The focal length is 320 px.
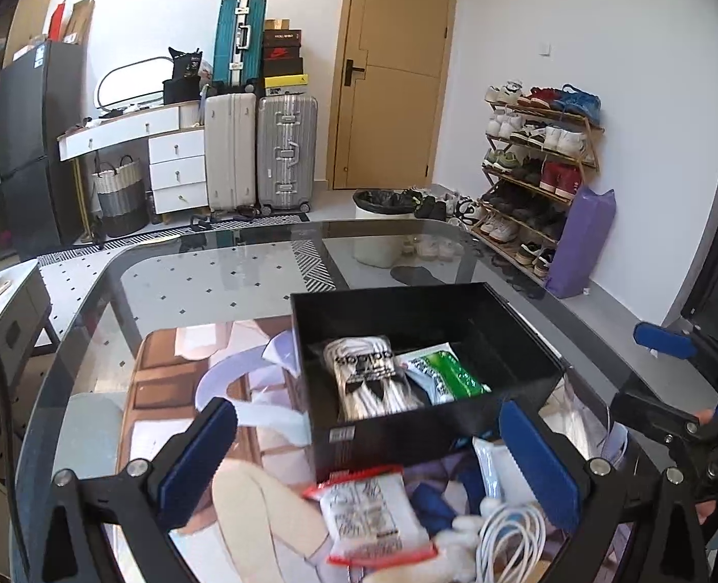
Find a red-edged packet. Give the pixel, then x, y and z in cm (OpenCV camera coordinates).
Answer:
(371, 521), at (0.6, 12.2, 13.5)

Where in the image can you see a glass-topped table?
(177, 275)

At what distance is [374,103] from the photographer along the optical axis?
207.7cm

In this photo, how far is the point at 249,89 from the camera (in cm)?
143.9

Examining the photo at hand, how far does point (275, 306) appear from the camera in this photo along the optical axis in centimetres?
36.3

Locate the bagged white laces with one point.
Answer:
(371, 383)

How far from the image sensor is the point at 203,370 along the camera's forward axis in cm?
24.6

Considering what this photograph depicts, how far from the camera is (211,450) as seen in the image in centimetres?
8.0

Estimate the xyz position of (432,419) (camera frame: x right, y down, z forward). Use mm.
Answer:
(39, 69, 156)

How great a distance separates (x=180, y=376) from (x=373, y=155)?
240.2cm

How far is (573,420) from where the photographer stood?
0.175m

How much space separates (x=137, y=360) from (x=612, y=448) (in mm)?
457

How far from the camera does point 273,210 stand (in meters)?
1.841

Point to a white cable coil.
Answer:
(504,557)

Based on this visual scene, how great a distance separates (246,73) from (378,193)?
1.059 metres

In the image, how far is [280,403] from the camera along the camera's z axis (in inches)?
8.97

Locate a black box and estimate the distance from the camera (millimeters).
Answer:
(422, 429), 160 millimeters

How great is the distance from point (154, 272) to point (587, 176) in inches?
68.53

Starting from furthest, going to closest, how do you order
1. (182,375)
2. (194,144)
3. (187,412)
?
(194,144)
(182,375)
(187,412)

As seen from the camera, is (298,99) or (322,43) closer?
(298,99)

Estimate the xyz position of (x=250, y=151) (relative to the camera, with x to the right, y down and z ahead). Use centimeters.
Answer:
(-62.0, -80.5, 159.2)

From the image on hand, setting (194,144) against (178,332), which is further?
(194,144)
